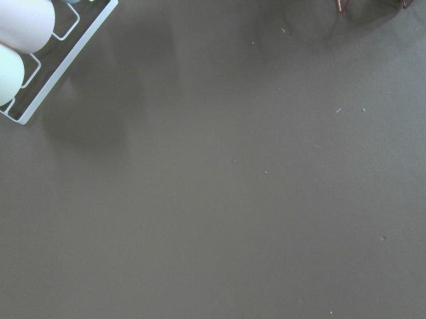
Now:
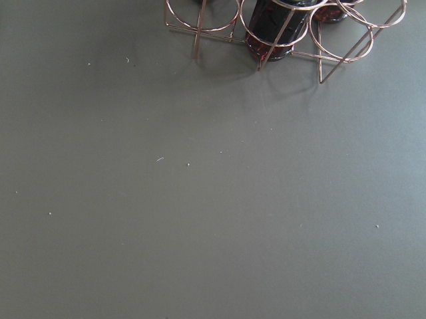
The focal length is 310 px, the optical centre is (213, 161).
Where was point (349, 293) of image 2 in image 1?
out of view
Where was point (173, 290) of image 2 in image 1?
[381, 215]
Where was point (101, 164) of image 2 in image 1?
[291, 125]
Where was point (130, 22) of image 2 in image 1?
out of view
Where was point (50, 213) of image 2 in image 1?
[266, 172]
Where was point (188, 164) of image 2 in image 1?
[363, 109]
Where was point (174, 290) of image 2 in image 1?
[382, 214]
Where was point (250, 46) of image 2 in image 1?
out of view
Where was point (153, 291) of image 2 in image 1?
[365, 218]
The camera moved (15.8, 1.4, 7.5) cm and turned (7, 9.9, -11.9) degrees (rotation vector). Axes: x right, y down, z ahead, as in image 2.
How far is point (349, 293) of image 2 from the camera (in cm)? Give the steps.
Same point in image 1: out of view, so can't triangulate
Depth by eye ≈ 35.0 cm
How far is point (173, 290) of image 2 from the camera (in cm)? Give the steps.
Same point in image 1: (381, 215)
Lens distortion: small
Without the rotation = (381, 215) rotated by (-7, -9.9, 11.9) degrees = (304, 277)
Parallax in x = 304 - 173 = 131 px
Pixels from centre = 304 - 213 = 91 px
Depth = (focal length × move right - pixels from centre × move ahead) / parallax = (310 × 15.8 - 91 × 7.5) / 131 = (4898 - 682.5) / 131 = 4215.5 / 131 = 32.2 cm
